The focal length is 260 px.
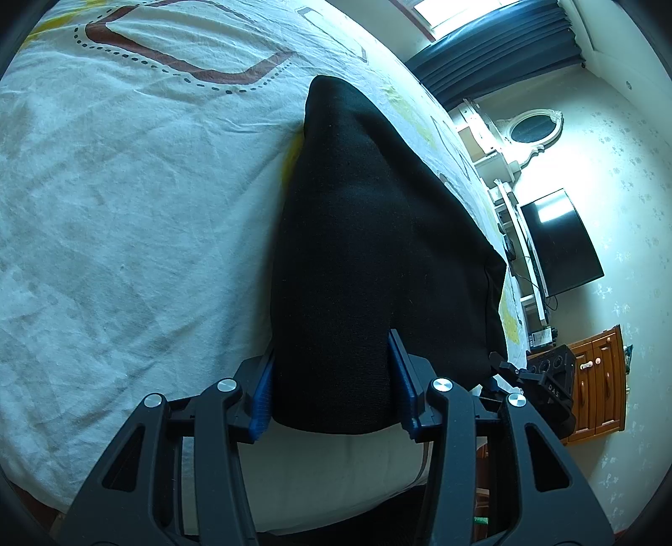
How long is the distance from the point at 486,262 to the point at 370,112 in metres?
0.206

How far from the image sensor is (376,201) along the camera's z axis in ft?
0.425

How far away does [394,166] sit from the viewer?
17.5 centimetres

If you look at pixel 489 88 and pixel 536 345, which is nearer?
pixel 536 345

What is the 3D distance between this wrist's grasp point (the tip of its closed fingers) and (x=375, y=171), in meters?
0.097

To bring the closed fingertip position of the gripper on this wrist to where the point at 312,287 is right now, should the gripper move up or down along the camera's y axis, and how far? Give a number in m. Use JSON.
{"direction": "up", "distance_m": 0.029}

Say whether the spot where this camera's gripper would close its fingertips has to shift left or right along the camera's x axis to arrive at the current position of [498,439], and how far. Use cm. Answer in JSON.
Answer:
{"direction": "right", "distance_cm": 5.0}

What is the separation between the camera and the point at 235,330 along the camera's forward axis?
10.7 centimetres

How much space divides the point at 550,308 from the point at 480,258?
6.178ft

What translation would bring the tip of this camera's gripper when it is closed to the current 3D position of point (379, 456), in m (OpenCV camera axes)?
(0.029, 0.086, 0.007)

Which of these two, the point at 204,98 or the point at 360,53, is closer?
the point at 204,98

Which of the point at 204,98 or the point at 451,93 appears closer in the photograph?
the point at 204,98

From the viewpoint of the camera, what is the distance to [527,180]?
1894 mm

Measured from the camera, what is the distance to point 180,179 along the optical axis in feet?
0.353

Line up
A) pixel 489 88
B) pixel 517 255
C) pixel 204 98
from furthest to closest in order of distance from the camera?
pixel 489 88 → pixel 517 255 → pixel 204 98

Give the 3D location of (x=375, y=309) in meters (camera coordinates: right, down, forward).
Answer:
(0.016, 0.015, 0.103)

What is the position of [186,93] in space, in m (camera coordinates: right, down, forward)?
(-0.100, -0.119, 0.120)

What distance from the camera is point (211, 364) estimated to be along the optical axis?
9.3 cm

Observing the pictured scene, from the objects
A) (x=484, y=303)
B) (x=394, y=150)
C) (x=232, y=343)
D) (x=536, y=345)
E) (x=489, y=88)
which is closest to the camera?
(x=232, y=343)

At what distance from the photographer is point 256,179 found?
0.142 meters

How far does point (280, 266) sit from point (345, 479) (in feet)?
0.411

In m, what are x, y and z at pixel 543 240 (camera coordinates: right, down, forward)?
(1.558, -0.235, 1.481)

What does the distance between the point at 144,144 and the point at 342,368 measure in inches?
5.63

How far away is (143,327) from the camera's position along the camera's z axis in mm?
78

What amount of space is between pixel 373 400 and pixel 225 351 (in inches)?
2.51

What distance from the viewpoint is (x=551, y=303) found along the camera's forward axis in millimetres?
1433

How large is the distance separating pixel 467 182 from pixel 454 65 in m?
2.480
